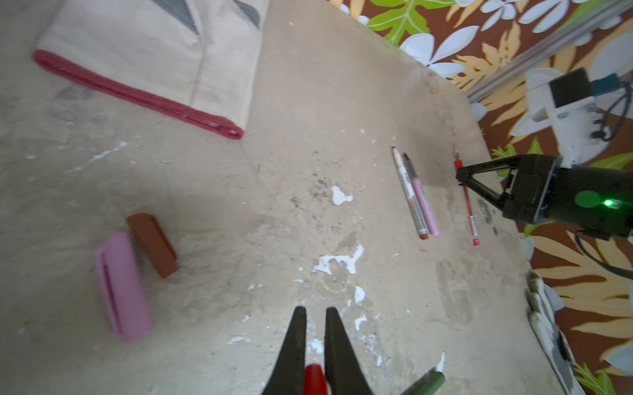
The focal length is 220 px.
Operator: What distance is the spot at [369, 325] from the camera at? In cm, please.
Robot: 22.2 cm
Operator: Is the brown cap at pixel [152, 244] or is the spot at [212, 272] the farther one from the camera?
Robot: the spot at [212, 272]
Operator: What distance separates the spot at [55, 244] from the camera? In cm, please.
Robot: 12.3 cm
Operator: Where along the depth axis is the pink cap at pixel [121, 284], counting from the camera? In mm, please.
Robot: 126 mm
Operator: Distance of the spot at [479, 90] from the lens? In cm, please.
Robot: 67.1 cm
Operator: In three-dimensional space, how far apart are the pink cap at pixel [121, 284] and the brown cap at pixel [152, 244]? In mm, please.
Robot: 24 mm
